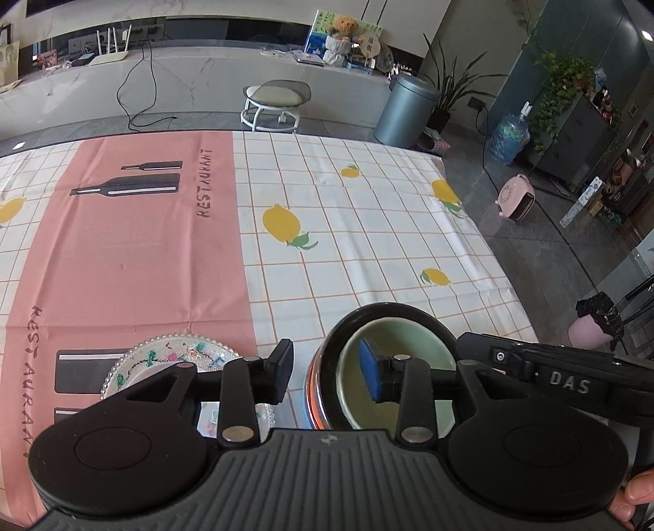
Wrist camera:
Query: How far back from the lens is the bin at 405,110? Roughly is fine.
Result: 52 in.
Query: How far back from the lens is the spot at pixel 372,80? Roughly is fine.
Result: 53 in.
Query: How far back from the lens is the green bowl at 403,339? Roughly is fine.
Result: 8 in.
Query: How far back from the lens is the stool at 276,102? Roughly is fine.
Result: 45 in.
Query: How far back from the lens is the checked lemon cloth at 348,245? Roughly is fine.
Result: 15 in.
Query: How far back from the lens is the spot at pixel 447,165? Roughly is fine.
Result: 63 in.
